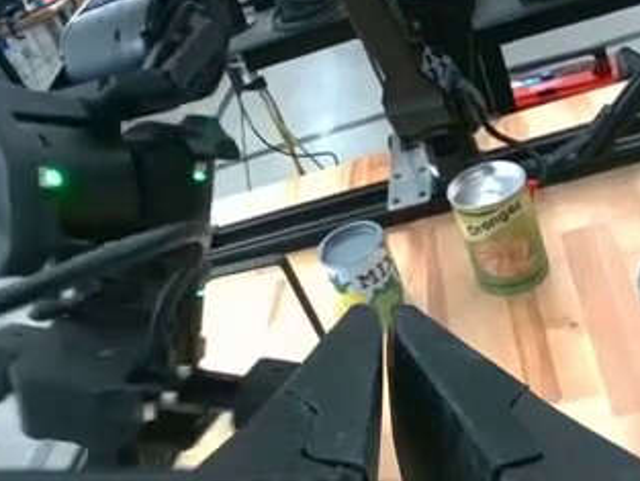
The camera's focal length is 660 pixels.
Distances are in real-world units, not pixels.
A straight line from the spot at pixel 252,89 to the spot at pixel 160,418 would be 1010 mm long.
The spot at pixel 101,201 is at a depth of 278 mm.
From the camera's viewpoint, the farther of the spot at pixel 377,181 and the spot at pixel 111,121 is the spot at pixel 377,181.
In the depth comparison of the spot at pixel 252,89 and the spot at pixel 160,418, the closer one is the spot at pixel 160,418.
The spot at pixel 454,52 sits 1049 mm from the camera.
